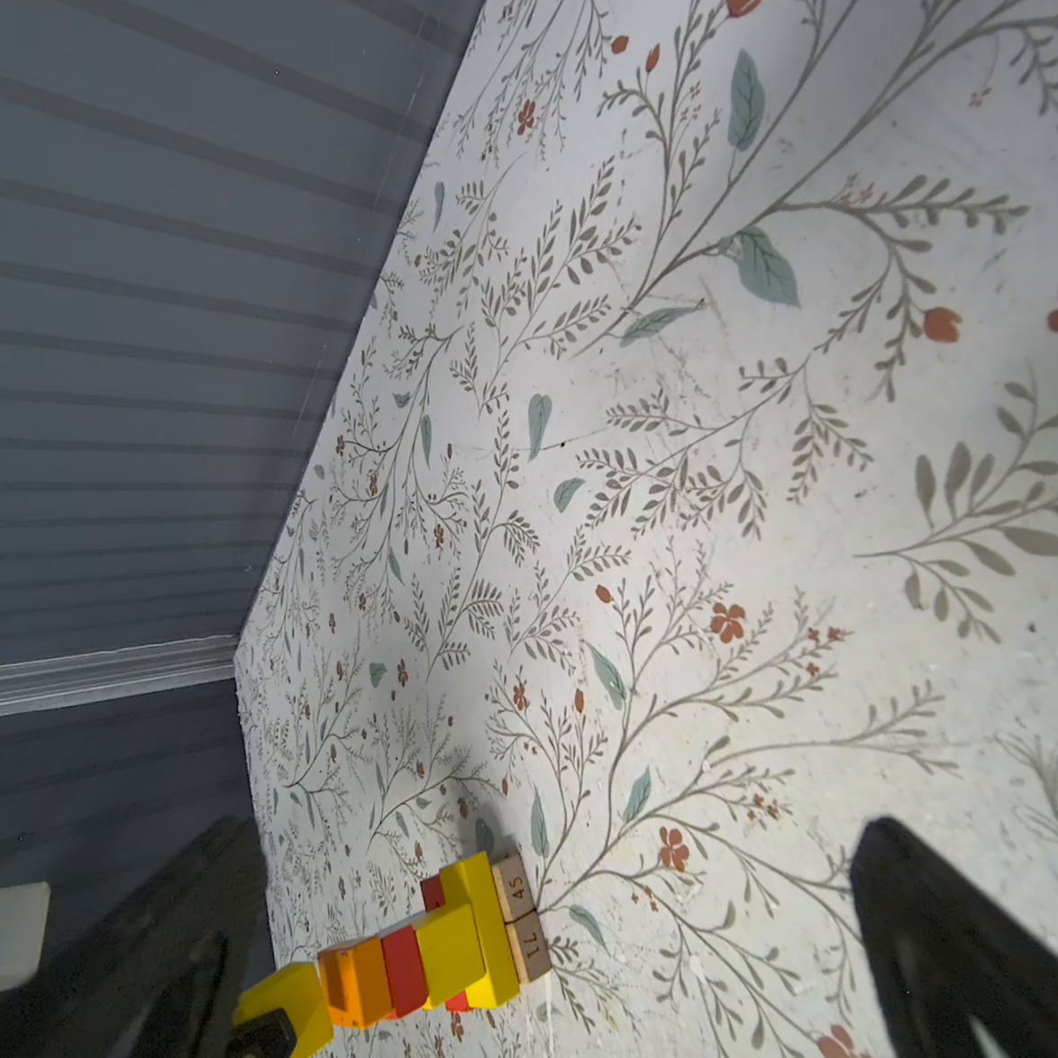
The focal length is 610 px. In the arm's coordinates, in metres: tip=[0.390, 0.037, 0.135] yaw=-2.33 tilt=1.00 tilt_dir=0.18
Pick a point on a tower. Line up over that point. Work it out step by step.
Tower: at (465, 942)
Going straight down, the gripper lands at: (895, 708)
Offset right in the image ≈ -0.183 m
Offset up in the image ≈ -0.134 m
Image right, in the arm's axes = (cos(yaw), sin(yaw)) = (cos(-2.33), sin(-2.33)) = (-0.688, -0.725)
Image up, in the arm's axes = (-sin(yaw), cos(yaw)) = (0.725, -0.688)
Move = offset right × image right + offset up × image up = -0.183 × (-0.688, -0.725) + (-0.134) × (0.725, -0.688) = (0.029, 0.225) m
New position = tip + move = (0.390, 0.037) + (0.029, 0.225) = (0.419, 0.262) m
Length of the move = √(0.029² + 0.225²) = 0.227 m
Lined up already (within 0.02 m)? 0.227 ≥ 0.02, so no
